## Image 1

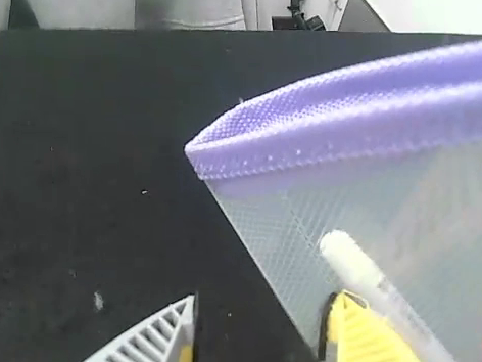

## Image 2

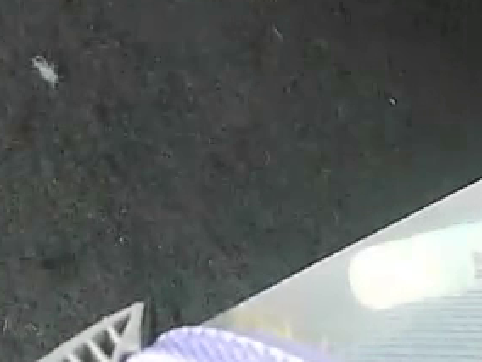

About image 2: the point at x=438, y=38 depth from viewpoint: 24.0cm
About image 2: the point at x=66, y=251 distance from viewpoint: 26.2cm
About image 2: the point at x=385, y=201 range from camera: 25.2cm
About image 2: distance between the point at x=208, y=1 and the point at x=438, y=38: 7.2cm
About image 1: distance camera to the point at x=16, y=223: 28.4cm
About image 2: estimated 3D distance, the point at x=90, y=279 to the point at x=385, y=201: 10.3cm
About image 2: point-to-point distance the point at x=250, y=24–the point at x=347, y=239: 7.6cm
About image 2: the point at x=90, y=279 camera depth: 26.4cm
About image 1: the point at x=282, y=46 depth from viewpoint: 44.3cm
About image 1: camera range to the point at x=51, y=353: 23.6cm
